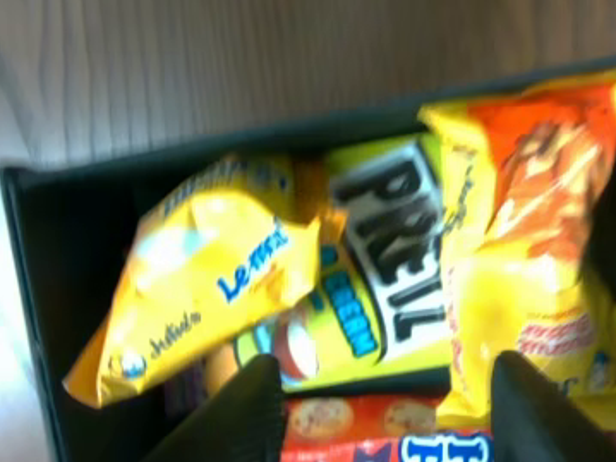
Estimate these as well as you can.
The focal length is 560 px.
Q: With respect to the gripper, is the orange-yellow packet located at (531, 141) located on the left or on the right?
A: Right, judging by the image.
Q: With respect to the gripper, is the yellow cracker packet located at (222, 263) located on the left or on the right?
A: Left, judging by the image.
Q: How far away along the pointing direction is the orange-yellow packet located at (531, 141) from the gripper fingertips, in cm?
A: 6.8 centimetres.
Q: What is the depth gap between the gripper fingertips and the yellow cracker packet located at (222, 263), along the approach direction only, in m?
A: About 0.047 metres, forward only.
